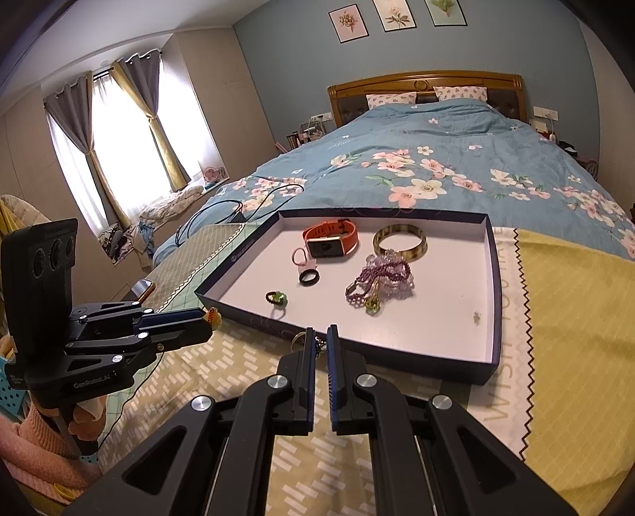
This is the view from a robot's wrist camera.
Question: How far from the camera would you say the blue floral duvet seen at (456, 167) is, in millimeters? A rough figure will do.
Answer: 633 mm

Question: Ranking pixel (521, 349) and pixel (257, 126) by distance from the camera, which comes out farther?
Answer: pixel (257, 126)

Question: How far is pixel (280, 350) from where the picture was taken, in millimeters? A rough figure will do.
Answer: 207 mm

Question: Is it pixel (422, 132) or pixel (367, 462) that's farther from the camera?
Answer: pixel (422, 132)

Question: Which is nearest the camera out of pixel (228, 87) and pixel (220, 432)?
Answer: pixel (220, 432)

